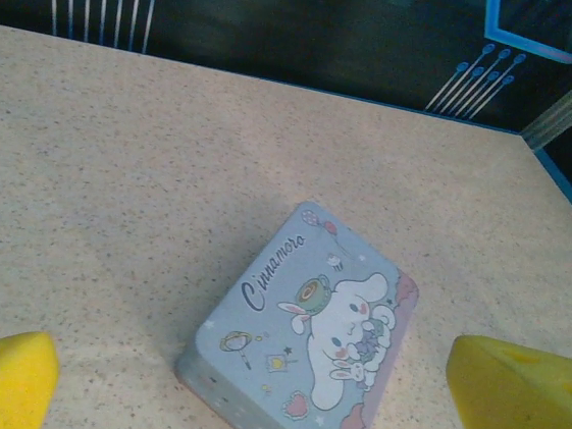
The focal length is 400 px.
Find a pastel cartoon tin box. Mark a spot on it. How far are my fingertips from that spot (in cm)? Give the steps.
Where the fingertips would meet: pixel (251, 355), depth ≈ 9.3 cm
Pastel cartoon tin box: pixel (292, 357), depth ≈ 26.6 cm
Ahead = object depth − fingertip depth = 26.6 − 9.3 = 17.3 cm
Right of the fingertips ≈ 3.0 cm
Down from the fingertips ≈ 6.5 cm
Distance = √(ahead² + right² + down²) = √(17.3² + 3.0² + 6.5²) = 18.7 cm
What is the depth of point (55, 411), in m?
0.27
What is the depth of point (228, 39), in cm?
55.0
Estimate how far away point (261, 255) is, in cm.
30.5
